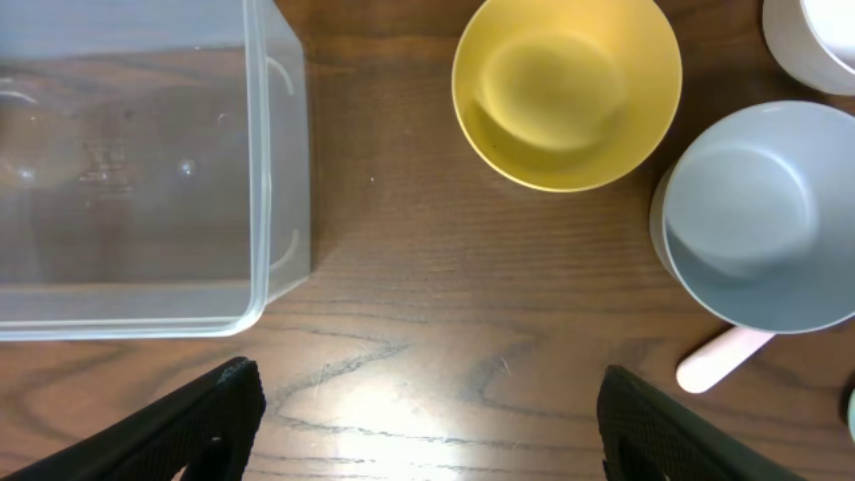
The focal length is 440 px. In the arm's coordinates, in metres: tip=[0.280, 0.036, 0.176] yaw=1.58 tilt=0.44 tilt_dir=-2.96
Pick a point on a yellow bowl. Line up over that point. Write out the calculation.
Yellow bowl: pixel (568, 74)
Where the gripper would land: (447, 293)
Gap right in the image ≈ 0.074 m
Gap up in the image ≈ 0.139 m
Image right, in the arm's axes = (cos(yaw), sin(yaw)) = (cos(1.58), sin(1.58)) = (-0.009, 1.000)
Image up, in the arm's axes = (-sin(yaw), cos(yaw)) = (-1.000, -0.009)
Move = gap right × image right + gap up × image up = 0.074 × (-0.009, 1.000) + 0.139 × (-1.000, -0.009) = (-0.140, 0.073) m
Target = tip + move = (0.280, 0.036) + (-0.140, 0.073) = (0.140, 0.109) m
Length of the move = √((-0.140)² + 0.073²) = 0.158 m
Lined up to begin with (within 0.02 m)? 0.158 ≥ 0.02, so no
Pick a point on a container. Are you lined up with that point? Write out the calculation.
Container: pixel (155, 115)
Where the gripper would land: (447, 293)
Gap right in the image ≈ -0.199 m
Gap up in the image ≈ 0.118 m
Image right, in the arm's axes = (cos(yaw), sin(yaw)) = (cos(1.58), sin(1.58)) = (-0.009, 1.000)
Image up, in the arm's axes = (-sin(yaw), cos(yaw)) = (-1.000, -0.009)
Move = gap right × image right + gap up × image up = -0.199 × (-0.009, 1.000) + 0.118 × (-1.000, -0.009) = (-0.116, -0.200) m
Target = tip + move = (0.280, 0.036) + (-0.116, -0.200) = (0.164, -0.164) m
Length of the move = √((-0.116)² + (-0.200)²) = 0.231 m
Lined up (within 0.02 m)? 0.231 ≥ 0.02, so no
